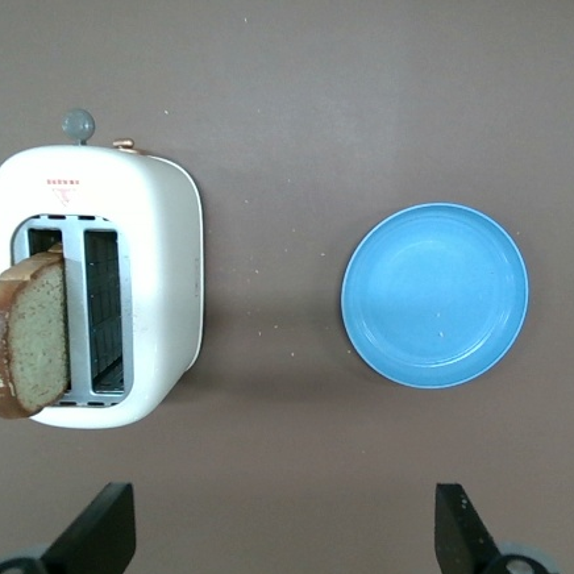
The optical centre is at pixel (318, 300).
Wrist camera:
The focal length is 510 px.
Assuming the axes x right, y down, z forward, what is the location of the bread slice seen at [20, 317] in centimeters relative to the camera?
(-19.5, 1.1, 33.1)
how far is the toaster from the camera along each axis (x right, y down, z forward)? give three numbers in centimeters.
(-14.7, -7.0, 37.7)
